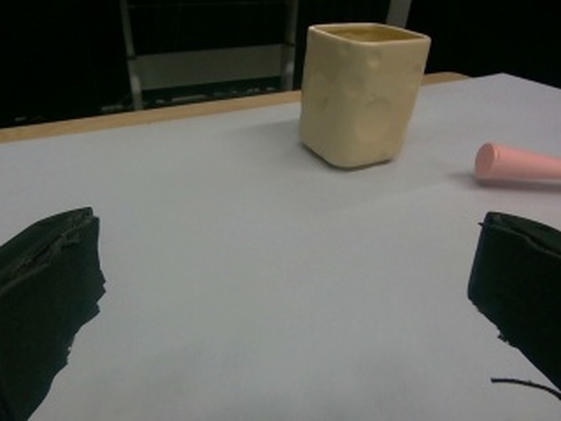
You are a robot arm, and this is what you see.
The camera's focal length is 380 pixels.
the cup physical width	9.9 centimeters.
the pink plastic vented hairbrush depth value	31.1 centimeters.
